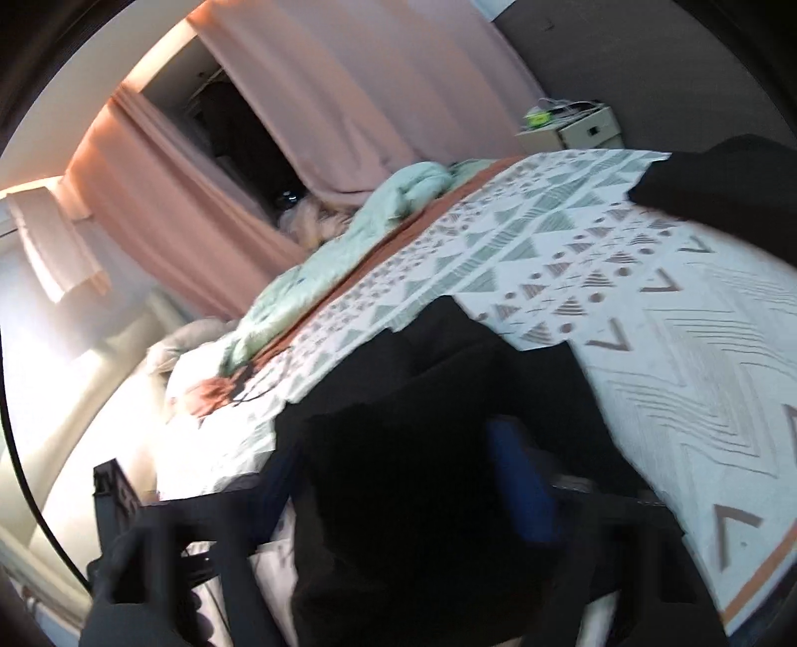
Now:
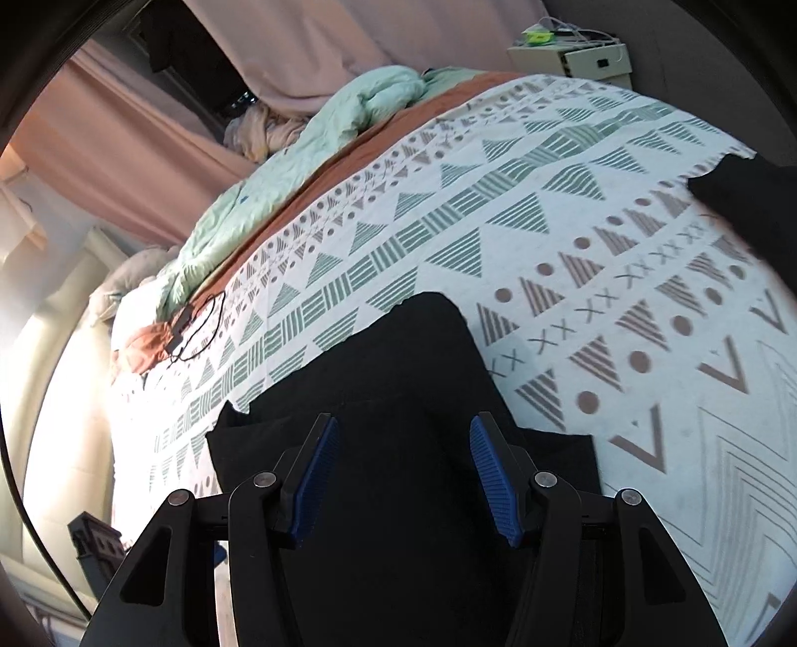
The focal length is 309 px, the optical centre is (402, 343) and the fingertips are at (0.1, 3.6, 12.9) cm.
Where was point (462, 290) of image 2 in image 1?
[483, 301]
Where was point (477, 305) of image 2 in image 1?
[494, 305]
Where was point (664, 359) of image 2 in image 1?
[612, 291]
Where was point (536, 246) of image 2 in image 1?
[530, 266]
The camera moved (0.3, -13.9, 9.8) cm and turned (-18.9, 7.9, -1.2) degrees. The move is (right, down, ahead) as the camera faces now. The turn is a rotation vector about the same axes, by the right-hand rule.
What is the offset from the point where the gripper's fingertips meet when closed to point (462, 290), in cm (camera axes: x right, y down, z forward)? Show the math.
Same point in image 1: (483, 301)
Lens distortion: small
Corrected for the turn = (483, 301) rotated by (18.9, -7.9, 1.2) degrees = (447, 192)
Shift in y = 192 - 290 = -98 px
Pixels from centre = 192 - 343 = -151 px
Depth = (focal length · move down - pixels from centre · move ahead) / shift = (309 · (-13.9) - (-151) · 9.8) / (-98) = (-4295.1 - (-1479.8)) / (-98) = -2815.3 / (-98) = 28.7 cm
Right of the camera ≈ 5.7 cm
Down from the camera ≈ -5.1 cm
Offset = (right, down, depth) - fingertips = (5.7, -5.1, 28.7) - (0.1, 3.6, 12.9) = (5.6, -8.7, 15.8) cm
Would closing now pinch that exact spot? no
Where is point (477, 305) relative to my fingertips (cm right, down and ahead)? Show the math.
Same point in image 1: (494, 305)
Lens distortion: small
Corrected for the turn = (494, 305) rotated by (18.9, -7.9, 1.2) degrees = (458, 198)
Shift in y = 198 - 305 = -107 px
Pixels from centre = 198 - 343 = -145 px
Depth = (focal length · move down - pixels from centre · move ahead) / shift = (309 · (-13.9) - (-145) · 9.8) / (-107) = (-4295.1 - (-1421)) / (-107) = -2874.1 / (-107) = 26.9 cm
Right of the camera ≈ 6.8 cm
Down from the camera ≈ -3.4 cm
Offset = (right, down, depth) - fingertips = (6.8, -3.4, 26.9) - (0.1, 3.6, 12.9) = (6.7, -7.0, 14.0) cm
Would closing now pinch that exact spot? no
